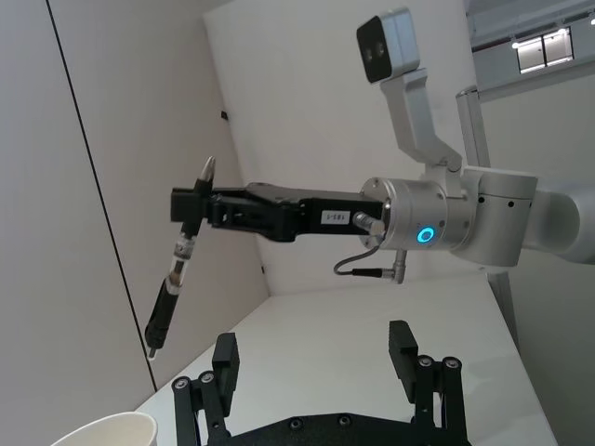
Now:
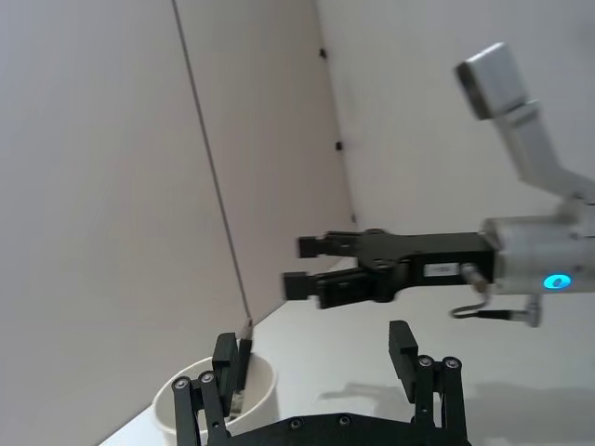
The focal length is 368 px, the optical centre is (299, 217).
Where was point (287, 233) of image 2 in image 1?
[193, 288]
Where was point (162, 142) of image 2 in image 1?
[50, 202]
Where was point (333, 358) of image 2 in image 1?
[240, 411]
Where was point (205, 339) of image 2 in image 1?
[101, 412]
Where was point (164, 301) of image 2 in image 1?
[49, 374]
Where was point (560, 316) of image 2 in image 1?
[442, 342]
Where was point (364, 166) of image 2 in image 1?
hidden
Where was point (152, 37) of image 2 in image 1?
[41, 98]
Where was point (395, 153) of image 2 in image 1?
hidden
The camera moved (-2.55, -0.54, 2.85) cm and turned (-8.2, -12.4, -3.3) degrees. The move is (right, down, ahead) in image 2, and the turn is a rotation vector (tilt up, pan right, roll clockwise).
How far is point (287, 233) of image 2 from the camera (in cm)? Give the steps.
In image 1: (193, 288)
Lens distortion: small
Without the rotation = (193, 288) rotated by (8.2, 12.4, 3.3) degrees = (274, 229)
Shift in x = 274 - 287 = -13 px
Pixels from centre = 274 - 299 = -25 px
Depth = (focal length · move right - pixels from centre · move ahead) / shift = (368 · (-2.55) - (-25) · 2.85) / (-13) = (-938.4 - (-71.25)) / (-13) = -867.15 / (-13) = 66.7 cm
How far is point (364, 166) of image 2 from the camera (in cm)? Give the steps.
In image 1: hidden, so can't triangulate
Depth ≈ 84.5 cm
